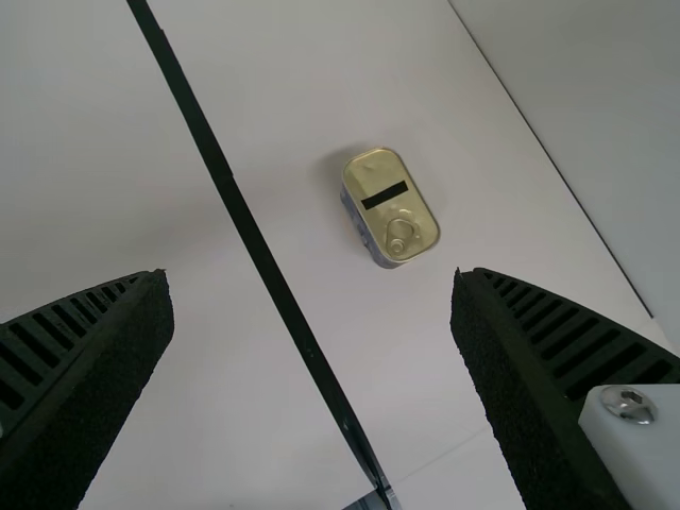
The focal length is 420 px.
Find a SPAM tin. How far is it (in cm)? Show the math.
Position in the image: (375, 169)
Edge pixels: (357, 155), (414, 257)
Span in the image = √((414 - 357)² + (257 - 155)²) = 117 px
True span ≈ 10.1 cm
Depth = focal length × true span / span in the image = 420 × 10.1 / 117 = 36.3 cm
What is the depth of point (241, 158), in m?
0.401
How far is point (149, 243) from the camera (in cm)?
37.5
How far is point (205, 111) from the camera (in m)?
0.409
